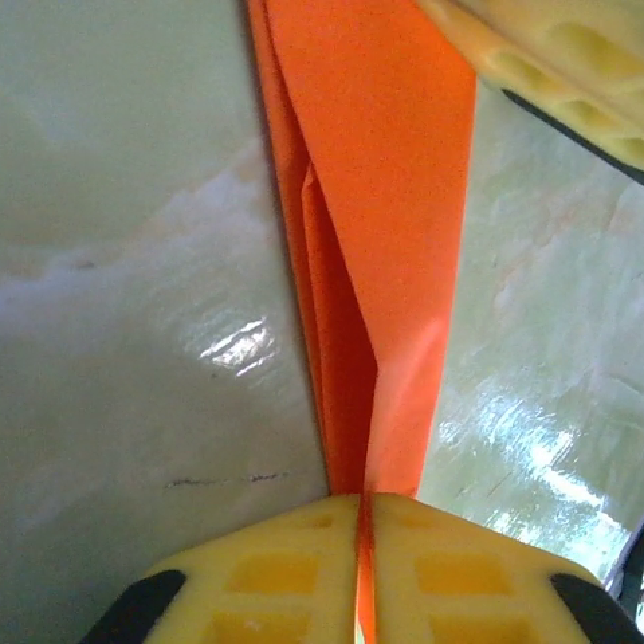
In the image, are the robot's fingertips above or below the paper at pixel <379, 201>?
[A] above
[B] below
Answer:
[B]
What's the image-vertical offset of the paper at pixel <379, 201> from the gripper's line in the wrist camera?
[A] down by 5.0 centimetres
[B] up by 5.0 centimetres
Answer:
[B]
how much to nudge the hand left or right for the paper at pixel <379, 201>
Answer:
right by 0.2 centimetres
